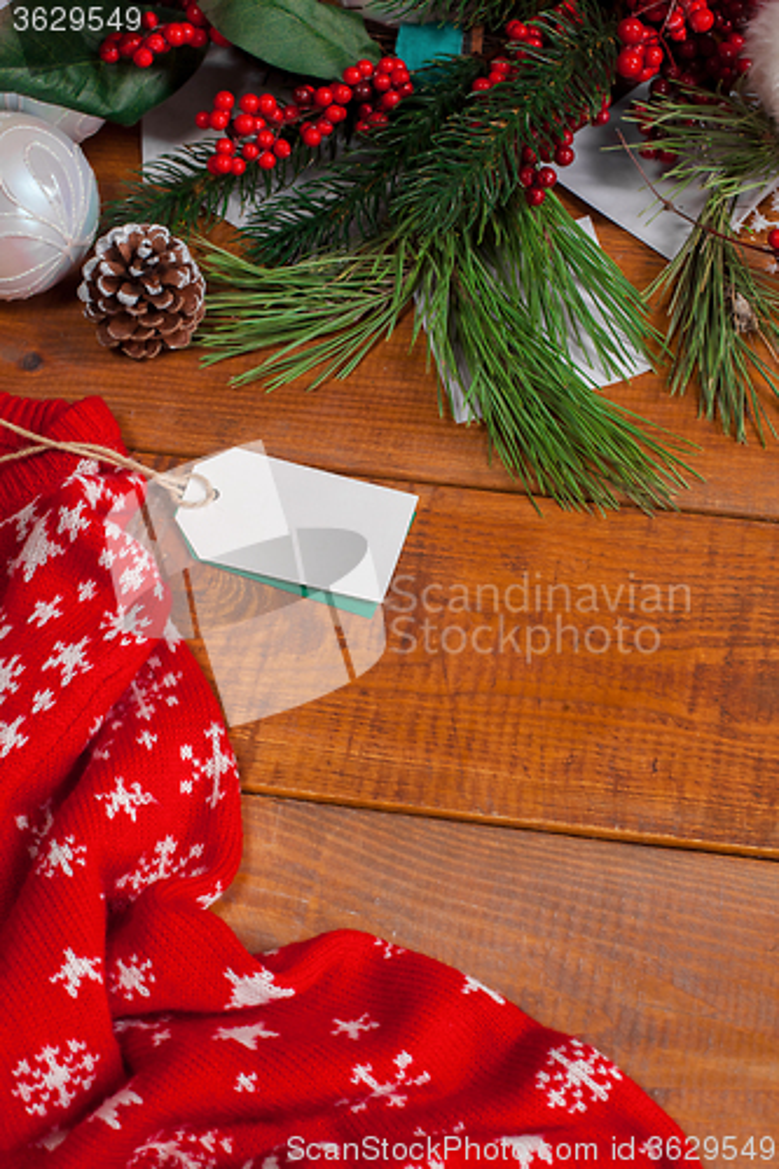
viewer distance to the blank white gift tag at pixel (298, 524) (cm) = 40.5
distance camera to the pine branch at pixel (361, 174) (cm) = 41.7
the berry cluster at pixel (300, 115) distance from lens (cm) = 41.4
